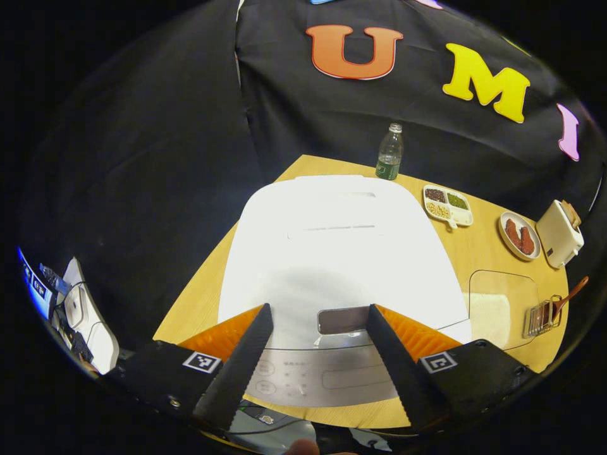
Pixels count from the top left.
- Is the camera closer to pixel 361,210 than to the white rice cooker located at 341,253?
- no
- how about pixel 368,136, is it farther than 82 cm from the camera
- no
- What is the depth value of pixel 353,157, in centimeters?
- 64.9 cm
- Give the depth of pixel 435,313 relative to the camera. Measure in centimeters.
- 13.3 cm
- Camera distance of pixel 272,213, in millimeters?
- 241 mm
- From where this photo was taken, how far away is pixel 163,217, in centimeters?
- 60.7 cm
